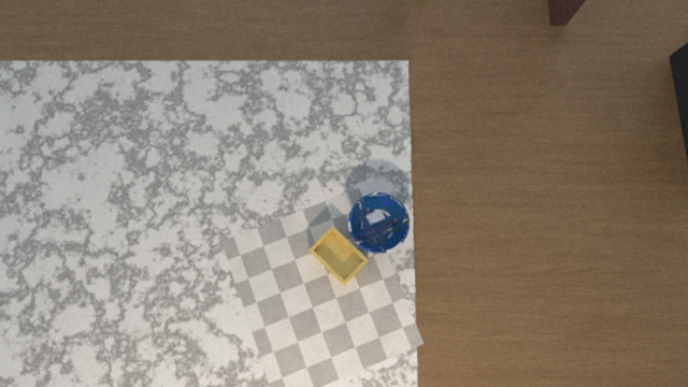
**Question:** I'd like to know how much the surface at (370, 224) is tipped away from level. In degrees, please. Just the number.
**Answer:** 0

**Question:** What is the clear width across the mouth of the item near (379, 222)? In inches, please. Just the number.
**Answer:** 5

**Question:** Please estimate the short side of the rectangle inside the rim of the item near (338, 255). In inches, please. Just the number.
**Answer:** 2

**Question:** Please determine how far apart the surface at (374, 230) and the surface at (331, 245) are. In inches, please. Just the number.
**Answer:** 4

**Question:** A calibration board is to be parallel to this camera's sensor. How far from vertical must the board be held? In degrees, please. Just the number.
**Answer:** 77

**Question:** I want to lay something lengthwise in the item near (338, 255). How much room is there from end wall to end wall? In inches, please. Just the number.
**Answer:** 4

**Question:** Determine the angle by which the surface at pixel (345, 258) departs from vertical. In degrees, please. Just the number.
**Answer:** 90

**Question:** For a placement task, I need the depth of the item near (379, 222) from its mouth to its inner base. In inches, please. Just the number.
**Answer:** 2

